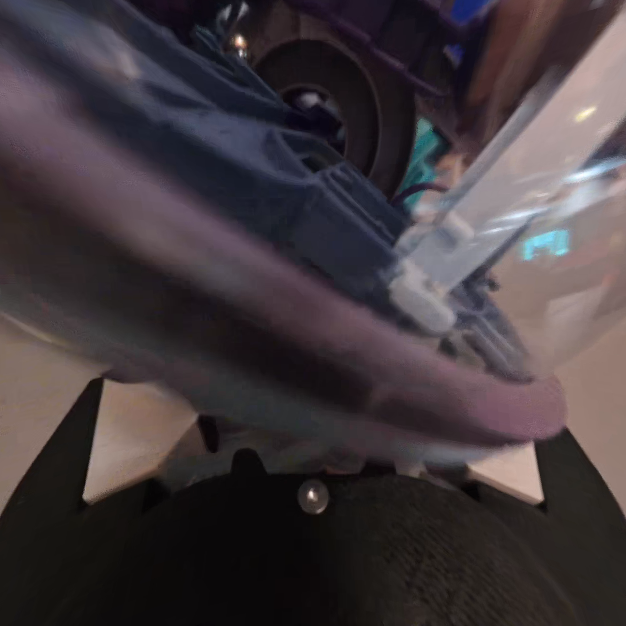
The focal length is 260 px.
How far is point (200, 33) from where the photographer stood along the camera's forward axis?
2.49 inches

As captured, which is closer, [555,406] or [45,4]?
[45,4]

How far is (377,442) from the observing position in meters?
0.061

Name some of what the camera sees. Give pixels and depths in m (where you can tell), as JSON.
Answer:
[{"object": "purple ring", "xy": [305, 321]}, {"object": "small steel ball", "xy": [240, 42], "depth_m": 0.067}]

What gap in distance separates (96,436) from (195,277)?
56 mm

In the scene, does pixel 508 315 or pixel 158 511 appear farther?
pixel 508 315

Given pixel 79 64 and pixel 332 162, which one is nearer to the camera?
pixel 79 64

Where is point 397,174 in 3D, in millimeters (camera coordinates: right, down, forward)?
(23, -38, 73)

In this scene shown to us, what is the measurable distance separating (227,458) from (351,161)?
0.441 ft

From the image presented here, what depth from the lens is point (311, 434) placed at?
0.208ft

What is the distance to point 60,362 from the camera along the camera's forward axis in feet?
0.433

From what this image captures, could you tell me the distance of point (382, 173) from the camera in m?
0.074

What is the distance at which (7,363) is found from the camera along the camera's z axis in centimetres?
13.0

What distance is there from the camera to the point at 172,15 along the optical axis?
6.1 centimetres

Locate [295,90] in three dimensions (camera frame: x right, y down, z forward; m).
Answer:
(-0.005, -0.062, 0.073)

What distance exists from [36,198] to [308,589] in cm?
6.5

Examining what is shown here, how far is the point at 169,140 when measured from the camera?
0.032 meters

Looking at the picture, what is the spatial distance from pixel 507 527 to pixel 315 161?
8.1 centimetres
